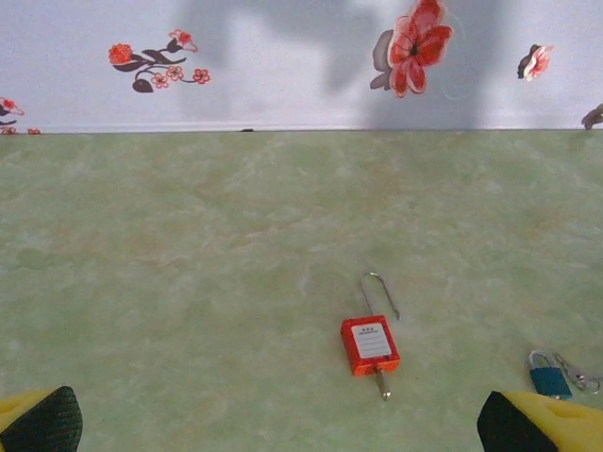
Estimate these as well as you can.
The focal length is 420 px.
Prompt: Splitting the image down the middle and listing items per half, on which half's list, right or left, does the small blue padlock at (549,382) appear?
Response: right

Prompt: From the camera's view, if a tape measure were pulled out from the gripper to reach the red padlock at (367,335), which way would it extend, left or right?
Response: right

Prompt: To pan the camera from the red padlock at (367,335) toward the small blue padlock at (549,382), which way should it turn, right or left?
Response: right

